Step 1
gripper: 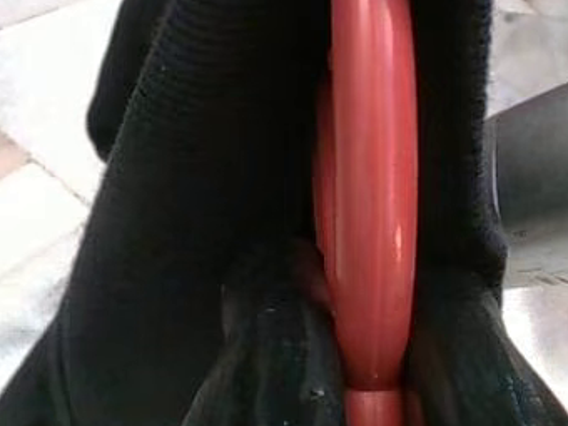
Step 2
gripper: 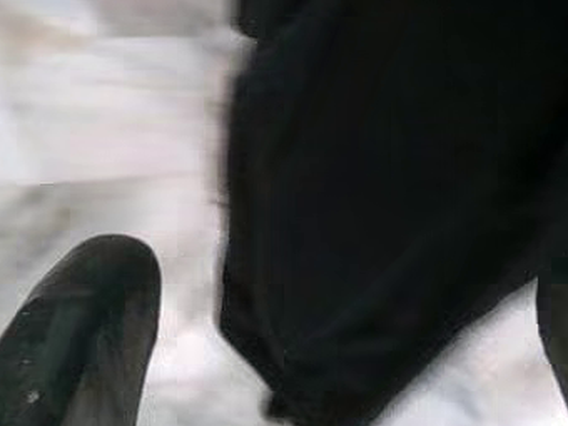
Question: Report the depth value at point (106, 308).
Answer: 7.4cm.

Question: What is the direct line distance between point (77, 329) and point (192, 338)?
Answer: 80.1cm.

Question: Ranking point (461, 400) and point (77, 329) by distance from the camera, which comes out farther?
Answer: Point (461, 400).

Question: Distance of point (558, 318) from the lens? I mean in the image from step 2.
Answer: 9.5cm.

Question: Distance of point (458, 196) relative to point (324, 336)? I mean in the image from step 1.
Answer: 2.3cm.

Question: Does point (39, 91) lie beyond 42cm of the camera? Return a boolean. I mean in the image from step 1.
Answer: True

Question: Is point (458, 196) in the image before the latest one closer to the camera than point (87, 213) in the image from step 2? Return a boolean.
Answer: True

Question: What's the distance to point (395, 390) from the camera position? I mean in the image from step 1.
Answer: 7.0cm.

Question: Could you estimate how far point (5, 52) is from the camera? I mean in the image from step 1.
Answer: 98.4cm.

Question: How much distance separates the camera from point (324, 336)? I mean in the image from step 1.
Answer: 7.0cm.

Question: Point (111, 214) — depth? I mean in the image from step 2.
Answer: 93.4cm.

